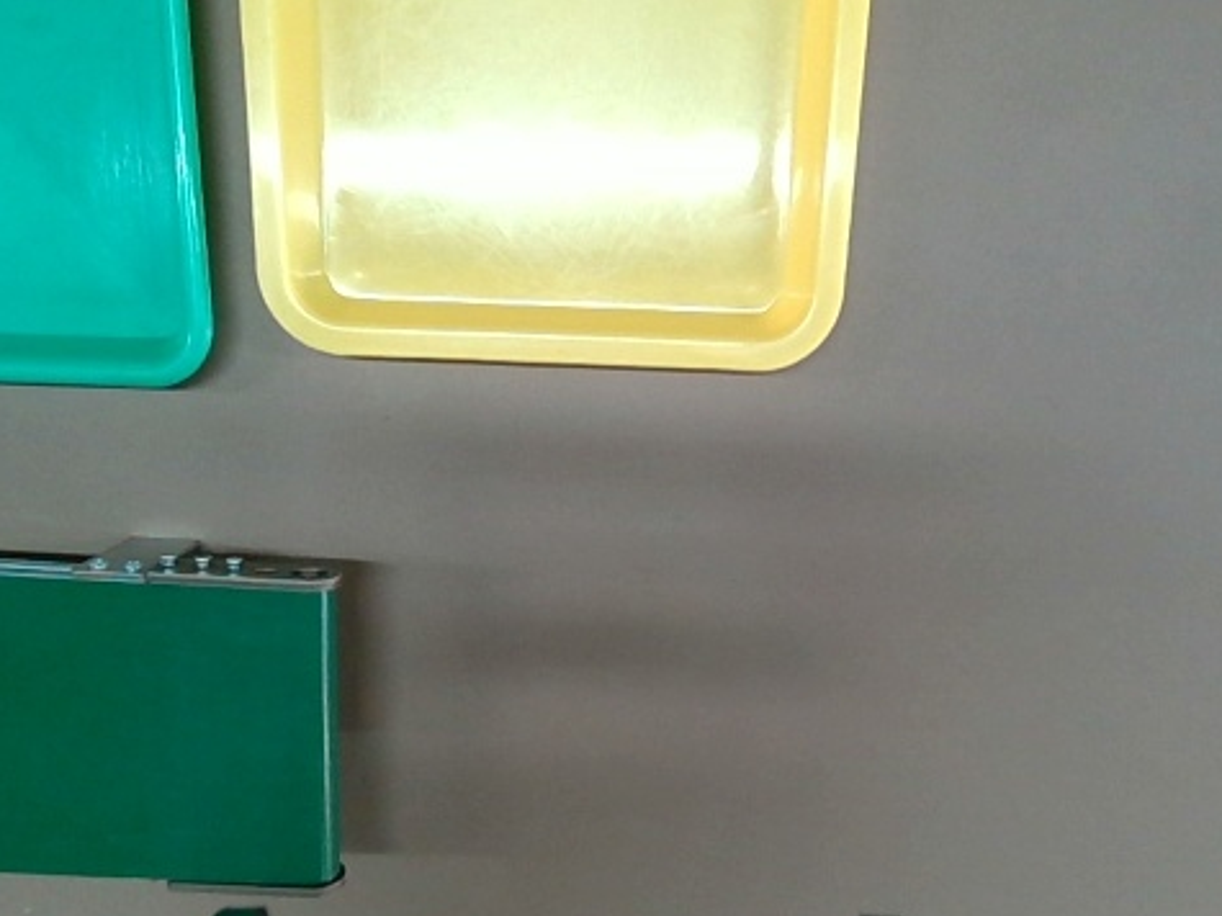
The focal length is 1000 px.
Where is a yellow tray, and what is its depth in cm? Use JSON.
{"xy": [544, 160], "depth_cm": 45.9}
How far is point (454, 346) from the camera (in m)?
0.46
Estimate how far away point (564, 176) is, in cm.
46.2
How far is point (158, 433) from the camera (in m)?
0.49
